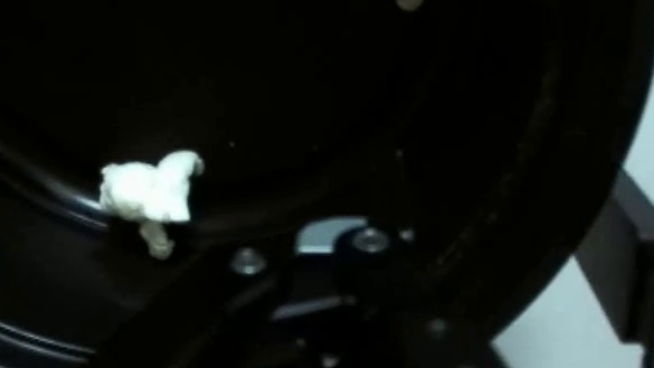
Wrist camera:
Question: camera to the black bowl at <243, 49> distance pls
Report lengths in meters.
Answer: 0.187 meters

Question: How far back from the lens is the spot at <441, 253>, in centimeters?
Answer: 16.6 centimeters

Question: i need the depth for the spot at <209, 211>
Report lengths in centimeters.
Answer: 20.4 centimeters

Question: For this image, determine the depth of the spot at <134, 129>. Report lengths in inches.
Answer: 7.8 inches

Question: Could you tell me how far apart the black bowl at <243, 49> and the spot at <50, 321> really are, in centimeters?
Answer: 7.4 centimeters

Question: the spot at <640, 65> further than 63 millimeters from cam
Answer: Yes

